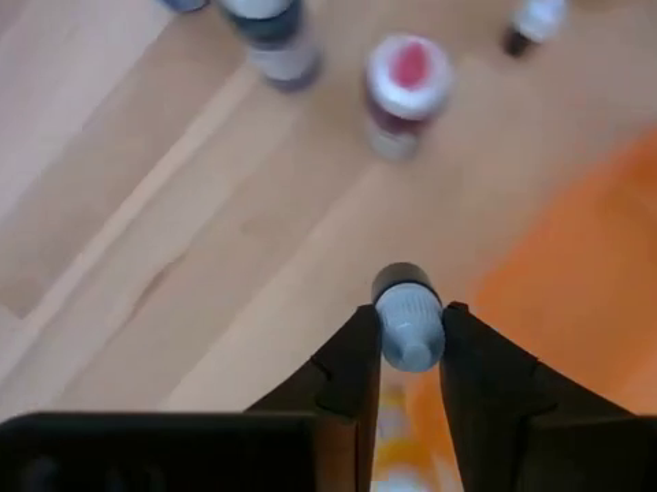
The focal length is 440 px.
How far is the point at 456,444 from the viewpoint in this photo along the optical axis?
0.085m

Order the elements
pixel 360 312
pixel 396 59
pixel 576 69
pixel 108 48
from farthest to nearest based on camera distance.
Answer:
pixel 108 48 > pixel 576 69 > pixel 396 59 > pixel 360 312

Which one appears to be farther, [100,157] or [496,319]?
[100,157]

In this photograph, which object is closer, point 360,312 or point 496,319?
point 360,312

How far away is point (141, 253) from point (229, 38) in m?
0.137

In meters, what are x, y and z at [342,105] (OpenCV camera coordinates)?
(0.009, -0.082, 0.260)

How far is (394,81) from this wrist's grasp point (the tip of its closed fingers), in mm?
100

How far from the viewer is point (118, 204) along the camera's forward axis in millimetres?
275

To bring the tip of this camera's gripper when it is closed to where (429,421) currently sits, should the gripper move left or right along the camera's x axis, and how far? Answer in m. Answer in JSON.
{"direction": "right", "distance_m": 0.039}

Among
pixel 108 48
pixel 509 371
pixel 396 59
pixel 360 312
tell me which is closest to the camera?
pixel 509 371

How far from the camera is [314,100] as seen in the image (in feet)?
0.858

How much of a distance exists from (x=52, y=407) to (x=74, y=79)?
7.79 inches

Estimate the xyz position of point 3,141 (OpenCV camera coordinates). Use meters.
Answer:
(-0.193, -0.062, 0.282)

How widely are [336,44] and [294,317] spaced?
16.2 centimetres

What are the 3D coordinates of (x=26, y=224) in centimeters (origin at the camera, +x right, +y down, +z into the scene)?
(-18.0, -1.3, 28.1)

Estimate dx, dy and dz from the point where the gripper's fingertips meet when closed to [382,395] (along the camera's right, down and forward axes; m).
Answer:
(0.011, 0.068, 0.149)

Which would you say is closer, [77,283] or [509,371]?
[509,371]

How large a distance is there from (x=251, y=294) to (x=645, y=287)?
23.3 cm

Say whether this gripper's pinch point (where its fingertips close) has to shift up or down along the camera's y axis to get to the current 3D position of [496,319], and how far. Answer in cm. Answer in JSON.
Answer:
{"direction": "down", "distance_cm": 2.3}

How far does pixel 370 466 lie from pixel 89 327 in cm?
25.1

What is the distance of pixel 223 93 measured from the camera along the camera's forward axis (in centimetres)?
26.7

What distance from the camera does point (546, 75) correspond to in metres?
0.248

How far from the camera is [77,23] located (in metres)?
0.275

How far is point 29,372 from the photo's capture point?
0.284 meters

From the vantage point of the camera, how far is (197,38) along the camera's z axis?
26.8 cm

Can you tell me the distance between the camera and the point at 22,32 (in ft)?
0.914

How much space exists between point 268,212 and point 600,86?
0.208m
